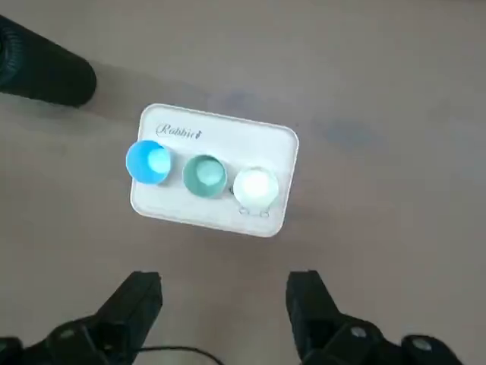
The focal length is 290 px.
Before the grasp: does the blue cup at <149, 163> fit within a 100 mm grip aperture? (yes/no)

yes

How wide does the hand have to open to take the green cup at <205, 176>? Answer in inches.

approximately 3.2 in

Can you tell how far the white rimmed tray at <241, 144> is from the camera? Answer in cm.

approximately 57.4 cm

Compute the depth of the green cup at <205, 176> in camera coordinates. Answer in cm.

approximately 55.8 cm

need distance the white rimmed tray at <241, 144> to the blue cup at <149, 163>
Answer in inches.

approximately 7.0 in

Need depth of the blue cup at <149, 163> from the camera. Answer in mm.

approximately 522 mm

